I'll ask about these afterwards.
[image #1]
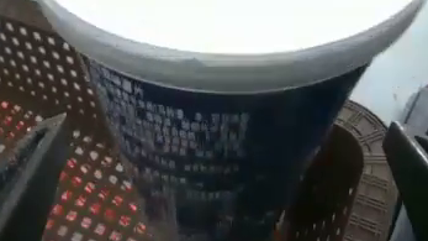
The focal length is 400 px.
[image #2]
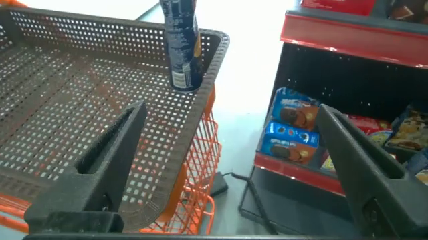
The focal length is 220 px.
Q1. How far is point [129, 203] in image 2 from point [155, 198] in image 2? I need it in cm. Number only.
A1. 7

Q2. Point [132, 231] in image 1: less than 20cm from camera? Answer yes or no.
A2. no

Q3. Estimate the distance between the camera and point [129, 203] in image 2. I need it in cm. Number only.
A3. 27

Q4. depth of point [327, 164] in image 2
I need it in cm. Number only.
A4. 62

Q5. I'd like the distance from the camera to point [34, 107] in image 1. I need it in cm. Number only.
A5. 32

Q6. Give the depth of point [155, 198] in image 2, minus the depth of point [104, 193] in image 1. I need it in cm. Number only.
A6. -6

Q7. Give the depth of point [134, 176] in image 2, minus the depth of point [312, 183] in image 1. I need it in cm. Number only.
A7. 7

